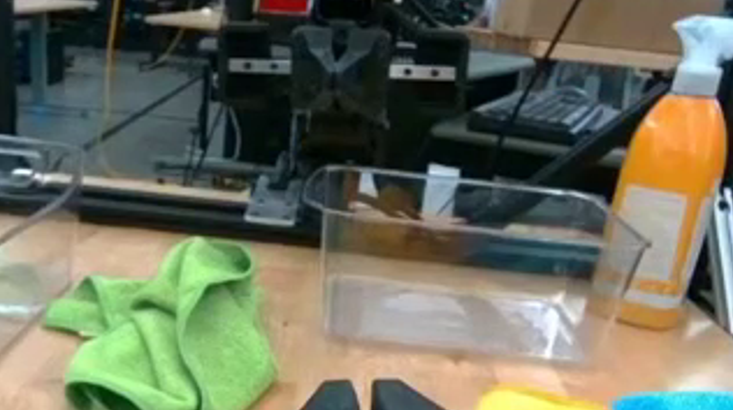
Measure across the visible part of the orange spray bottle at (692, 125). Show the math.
Physical size ~ 25.8 cm
Edge pixels: (625, 321), (729, 19)
Apparent size = sqrt((729 - 625)**2 + (321 - 19)**2) = 319 px
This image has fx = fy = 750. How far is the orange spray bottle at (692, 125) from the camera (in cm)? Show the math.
Depth = focal length * physical size / apparent size = 750 * 25.8 / 319 = 60.7 cm
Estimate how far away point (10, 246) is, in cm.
51.1
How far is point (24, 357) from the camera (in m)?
0.50
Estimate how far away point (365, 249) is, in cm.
54.9
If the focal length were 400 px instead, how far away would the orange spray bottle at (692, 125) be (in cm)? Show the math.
Depth = focal length * physical size / apparent size = 400 * 25.8 / 319 = 32.4 cm
